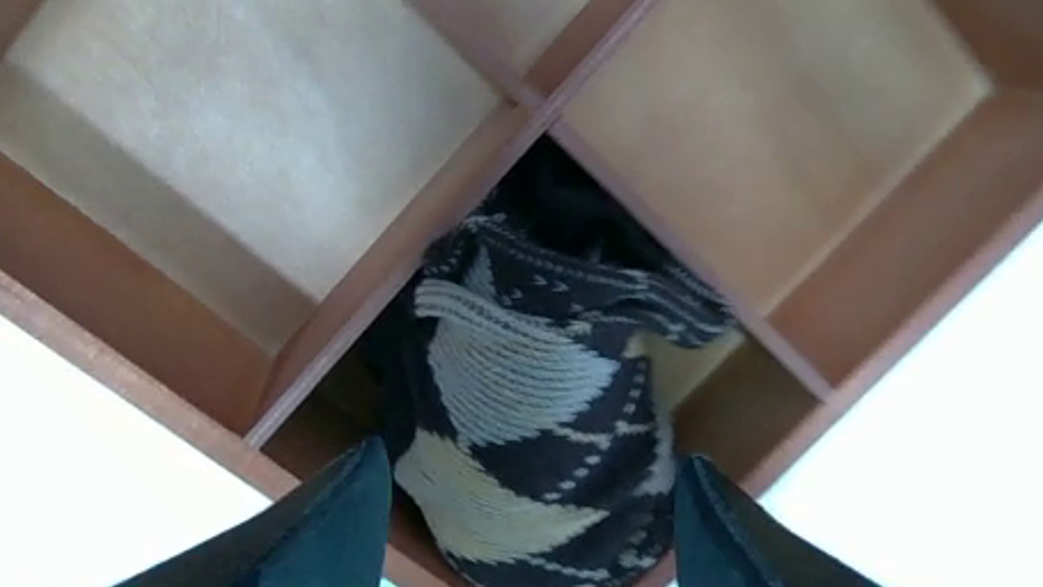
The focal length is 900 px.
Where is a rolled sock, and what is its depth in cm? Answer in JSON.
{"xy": [528, 439], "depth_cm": 16.5}
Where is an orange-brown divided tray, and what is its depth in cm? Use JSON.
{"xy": [138, 361], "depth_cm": 16.2}
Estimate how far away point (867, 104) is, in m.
0.216
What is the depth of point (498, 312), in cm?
15.9
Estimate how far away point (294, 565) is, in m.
0.096
